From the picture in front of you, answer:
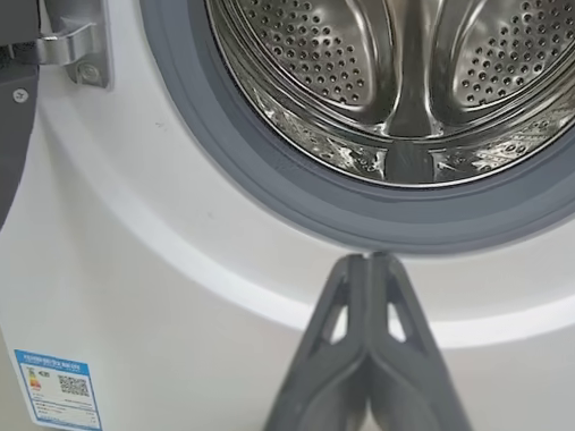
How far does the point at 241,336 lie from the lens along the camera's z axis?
46.7 cm

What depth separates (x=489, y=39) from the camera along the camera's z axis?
26.99 inches

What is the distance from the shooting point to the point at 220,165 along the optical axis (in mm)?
405

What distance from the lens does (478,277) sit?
0.414 metres

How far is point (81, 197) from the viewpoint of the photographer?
1.370ft

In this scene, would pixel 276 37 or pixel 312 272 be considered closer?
pixel 312 272

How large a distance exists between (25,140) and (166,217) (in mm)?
119

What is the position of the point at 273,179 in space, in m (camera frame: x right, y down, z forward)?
(-0.009, -0.025, 0.406)

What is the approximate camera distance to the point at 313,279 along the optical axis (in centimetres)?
44.5

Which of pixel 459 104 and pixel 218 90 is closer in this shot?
pixel 218 90

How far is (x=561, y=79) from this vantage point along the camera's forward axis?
677 mm

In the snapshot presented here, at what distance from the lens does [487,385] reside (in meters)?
0.447

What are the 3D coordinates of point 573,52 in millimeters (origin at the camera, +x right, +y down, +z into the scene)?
(360, -208, 665)

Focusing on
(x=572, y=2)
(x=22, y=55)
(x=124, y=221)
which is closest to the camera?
(x=22, y=55)

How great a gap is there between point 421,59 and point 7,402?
636 millimetres

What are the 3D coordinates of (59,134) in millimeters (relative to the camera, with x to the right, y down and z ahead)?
(-149, -53, 397)

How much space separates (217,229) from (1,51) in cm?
17.9

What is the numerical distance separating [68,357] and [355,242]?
0.286 meters

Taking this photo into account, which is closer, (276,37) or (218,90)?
(218,90)

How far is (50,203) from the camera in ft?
1.399

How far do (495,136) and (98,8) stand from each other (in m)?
0.503

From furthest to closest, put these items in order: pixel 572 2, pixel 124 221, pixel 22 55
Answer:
pixel 572 2 > pixel 124 221 > pixel 22 55

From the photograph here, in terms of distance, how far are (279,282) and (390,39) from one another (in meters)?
0.408
